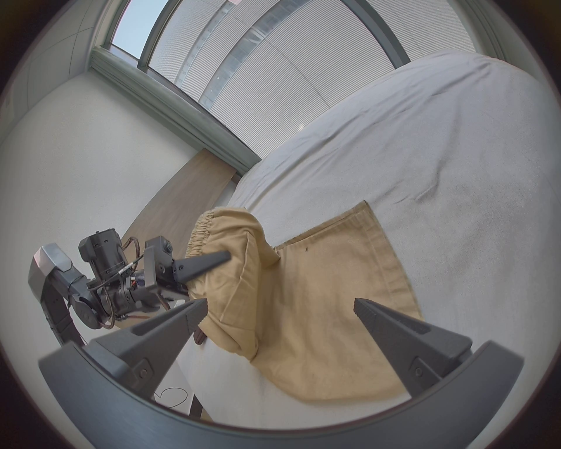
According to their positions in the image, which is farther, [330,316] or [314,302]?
[314,302]

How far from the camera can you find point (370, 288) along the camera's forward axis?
17.1 centimetres

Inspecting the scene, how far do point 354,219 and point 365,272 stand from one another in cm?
8.7

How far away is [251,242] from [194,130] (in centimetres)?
139.4

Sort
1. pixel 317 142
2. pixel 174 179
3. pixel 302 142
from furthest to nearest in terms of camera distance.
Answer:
pixel 174 179, pixel 302 142, pixel 317 142

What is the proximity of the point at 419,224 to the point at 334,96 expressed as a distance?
46.27 inches

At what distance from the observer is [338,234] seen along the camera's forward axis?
0.830 feet

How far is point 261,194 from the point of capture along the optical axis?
65.5 centimetres

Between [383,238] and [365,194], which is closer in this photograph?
[383,238]

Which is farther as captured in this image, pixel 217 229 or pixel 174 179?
pixel 174 179

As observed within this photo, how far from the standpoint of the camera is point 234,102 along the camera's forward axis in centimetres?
101.4

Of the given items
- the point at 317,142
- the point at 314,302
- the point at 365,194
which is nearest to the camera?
the point at 314,302

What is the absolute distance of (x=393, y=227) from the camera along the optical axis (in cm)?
18.8

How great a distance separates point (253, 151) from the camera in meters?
1.320

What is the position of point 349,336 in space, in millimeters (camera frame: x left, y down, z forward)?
(-88, 140, 153)

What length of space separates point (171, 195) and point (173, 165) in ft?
1.100

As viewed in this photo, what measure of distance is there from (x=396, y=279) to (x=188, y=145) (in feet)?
5.579

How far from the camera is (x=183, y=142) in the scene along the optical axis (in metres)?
1.196

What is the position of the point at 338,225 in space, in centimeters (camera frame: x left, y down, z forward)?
(-10.4, 0.2, 25.8)

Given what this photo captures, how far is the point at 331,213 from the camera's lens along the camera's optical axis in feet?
0.991

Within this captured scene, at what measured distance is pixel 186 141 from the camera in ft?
3.954

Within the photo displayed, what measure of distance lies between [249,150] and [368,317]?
1413mm

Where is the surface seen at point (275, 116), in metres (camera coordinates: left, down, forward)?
(0.036, -0.863, 1.060)
